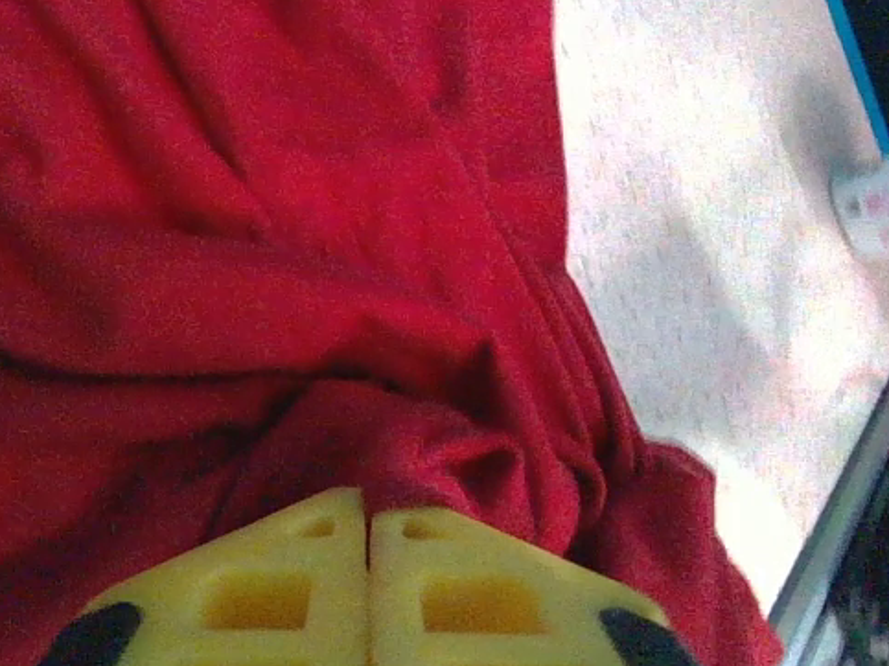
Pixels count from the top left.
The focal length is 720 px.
Should the gripper go up or down in the frame to retreat from the cloth located at column 166, row 195?
Answer:
down
fingertips to the right of the cloth located at column 166, row 195?
Answer:
Yes.
